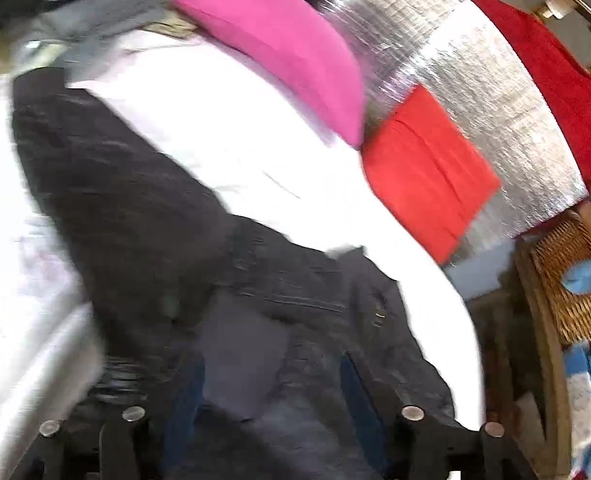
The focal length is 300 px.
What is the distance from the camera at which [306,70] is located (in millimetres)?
386

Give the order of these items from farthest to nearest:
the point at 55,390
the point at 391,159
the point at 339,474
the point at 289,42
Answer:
1. the point at 391,159
2. the point at 289,42
3. the point at 339,474
4. the point at 55,390

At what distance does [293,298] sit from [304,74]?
322 millimetres

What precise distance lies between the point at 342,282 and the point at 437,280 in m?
0.41

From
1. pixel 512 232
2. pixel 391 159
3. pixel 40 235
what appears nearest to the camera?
pixel 40 235

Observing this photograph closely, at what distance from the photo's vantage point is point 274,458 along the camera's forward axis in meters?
0.20

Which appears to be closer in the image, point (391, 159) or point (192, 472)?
point (192, 472)

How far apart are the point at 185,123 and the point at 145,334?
0.33 meters

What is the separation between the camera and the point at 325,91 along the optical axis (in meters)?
0.40

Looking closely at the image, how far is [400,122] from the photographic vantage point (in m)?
0.70

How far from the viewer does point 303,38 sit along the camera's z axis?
1.228ft

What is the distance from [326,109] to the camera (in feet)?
1.37

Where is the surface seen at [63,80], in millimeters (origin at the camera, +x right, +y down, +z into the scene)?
(-296, -231, 260)

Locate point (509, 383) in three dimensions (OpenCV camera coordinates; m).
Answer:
(0.742, 0.444, 0.717)

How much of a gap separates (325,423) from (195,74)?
0.49 meters

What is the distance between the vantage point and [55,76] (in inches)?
9.76

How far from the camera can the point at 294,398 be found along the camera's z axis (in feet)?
0.78

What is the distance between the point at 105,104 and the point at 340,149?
1.246ft

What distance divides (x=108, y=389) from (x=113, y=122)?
0.28 metres

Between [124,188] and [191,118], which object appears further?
[191,118]

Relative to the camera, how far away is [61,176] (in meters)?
0.19

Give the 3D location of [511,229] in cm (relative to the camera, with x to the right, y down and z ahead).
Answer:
(75.8, -6.6, 83.5)
